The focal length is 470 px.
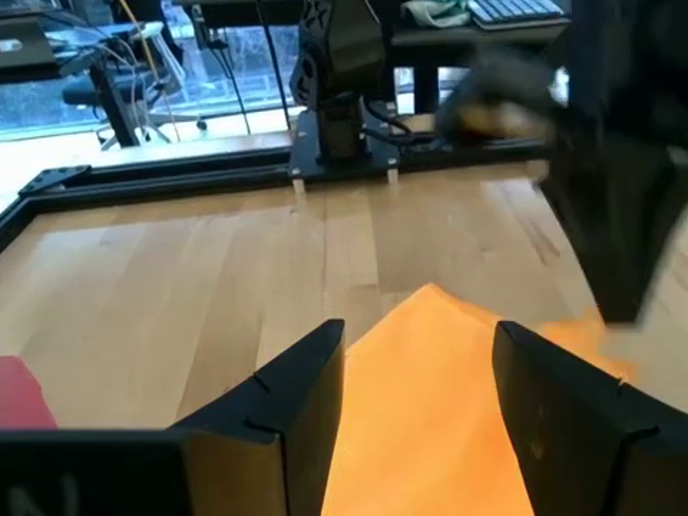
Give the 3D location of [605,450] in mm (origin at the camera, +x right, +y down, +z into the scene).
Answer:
(35, 26, 59)

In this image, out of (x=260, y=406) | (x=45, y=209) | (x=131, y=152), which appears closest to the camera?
(x=260, y=406)

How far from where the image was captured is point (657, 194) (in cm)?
19.9

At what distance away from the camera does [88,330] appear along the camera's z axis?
38.8 centimetres

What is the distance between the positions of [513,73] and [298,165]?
0.373 metres

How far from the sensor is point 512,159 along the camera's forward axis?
20.85 inches

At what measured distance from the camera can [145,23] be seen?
2342 mm

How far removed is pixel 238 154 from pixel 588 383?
581 millimetres

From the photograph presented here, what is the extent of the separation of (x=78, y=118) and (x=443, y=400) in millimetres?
3497

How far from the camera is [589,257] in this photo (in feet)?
0.705

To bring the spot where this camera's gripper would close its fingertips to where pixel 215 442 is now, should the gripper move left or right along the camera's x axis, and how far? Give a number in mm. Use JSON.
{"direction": "left", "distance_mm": 30}

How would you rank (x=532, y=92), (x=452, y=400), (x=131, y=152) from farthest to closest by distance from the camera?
(x=131, y=152) → (x=452, y=400) → (x=532, y=92)

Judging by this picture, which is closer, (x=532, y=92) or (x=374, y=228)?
(x=532, y=92)

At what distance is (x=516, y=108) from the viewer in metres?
0.196

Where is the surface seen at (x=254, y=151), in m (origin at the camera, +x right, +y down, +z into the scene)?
(-0.113, -0.136, 0.603)

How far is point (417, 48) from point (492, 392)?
67.7cm

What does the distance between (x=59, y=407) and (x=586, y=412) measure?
357 millimetres

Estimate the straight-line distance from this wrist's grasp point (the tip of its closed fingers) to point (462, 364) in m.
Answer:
0.215

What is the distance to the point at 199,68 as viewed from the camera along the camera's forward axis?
295.1cm

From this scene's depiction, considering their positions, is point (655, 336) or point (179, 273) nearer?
point (655, 336)

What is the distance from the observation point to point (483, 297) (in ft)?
1.176

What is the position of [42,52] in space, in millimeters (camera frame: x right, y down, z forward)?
(-943, -646, 1530)

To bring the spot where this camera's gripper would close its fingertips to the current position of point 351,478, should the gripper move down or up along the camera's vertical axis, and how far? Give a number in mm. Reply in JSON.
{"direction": "down", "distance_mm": 102}

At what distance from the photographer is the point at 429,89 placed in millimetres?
882

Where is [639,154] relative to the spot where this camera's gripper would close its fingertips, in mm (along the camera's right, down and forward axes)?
(112, -66, 86)

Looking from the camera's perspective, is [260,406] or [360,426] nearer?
[260,406]
